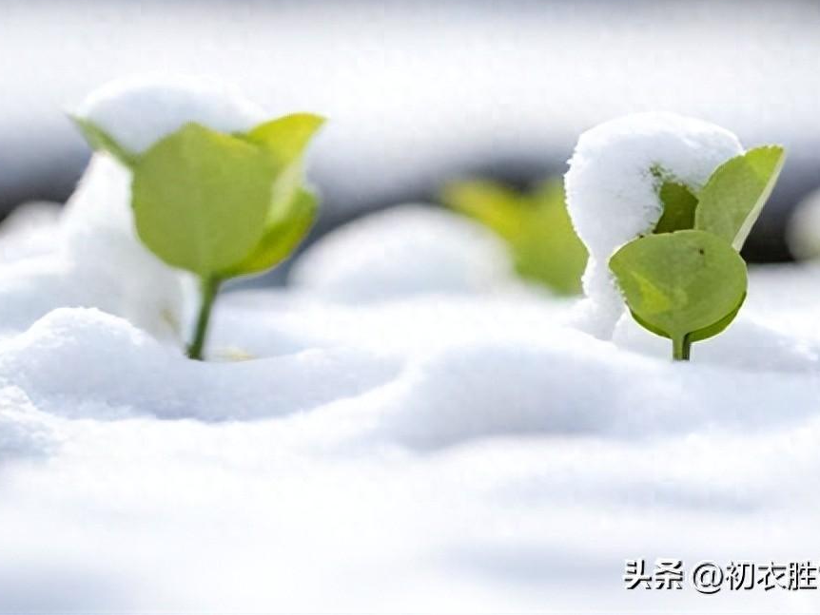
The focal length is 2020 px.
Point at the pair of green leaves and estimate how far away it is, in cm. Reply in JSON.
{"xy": [220, 198], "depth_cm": 36.6}
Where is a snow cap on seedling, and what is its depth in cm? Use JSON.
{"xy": [632, 190], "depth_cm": 35.1}
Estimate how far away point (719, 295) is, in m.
0.338
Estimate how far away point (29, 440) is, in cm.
32.3
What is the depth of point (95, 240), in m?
0.397
